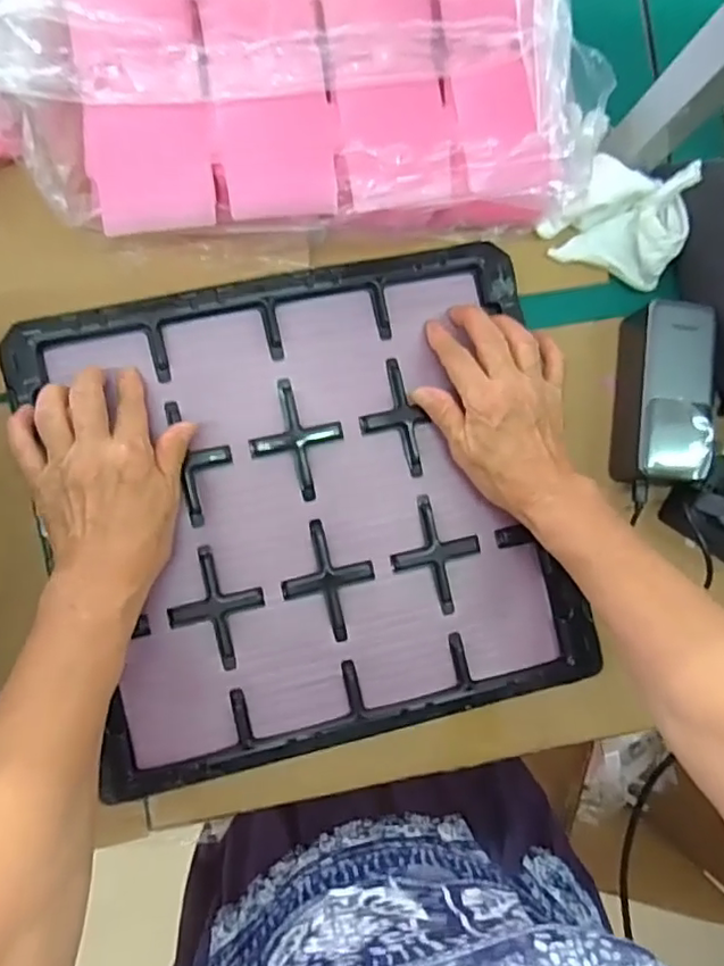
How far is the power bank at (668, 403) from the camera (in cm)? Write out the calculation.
Endpoints: (667, 300), (663, 484)
Actual size ≈ 13.9 cm
Size in the image = √((667 − 663)² + (484 − 300)²) = 184 px
Focal length ≈ 660 px
Depth = focal length × actual size / size in the image = 660 × 13.9 / 184 = 49.9 cm
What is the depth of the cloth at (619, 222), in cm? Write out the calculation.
Endpoints: (536, 228), (689, 228)
Actual size ≈ 11.4 cm
Size in the image = 689 − 536 = 153 px
Depth = focal length × actual size / size in the image = 660 × 11.4 / 153 = 49.2 cm
